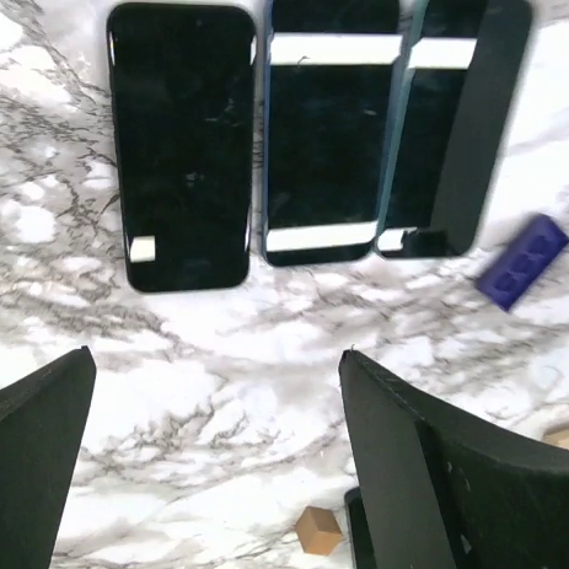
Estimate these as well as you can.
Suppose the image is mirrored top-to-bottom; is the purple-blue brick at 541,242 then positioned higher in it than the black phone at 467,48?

yes

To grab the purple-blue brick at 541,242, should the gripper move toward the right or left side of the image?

right

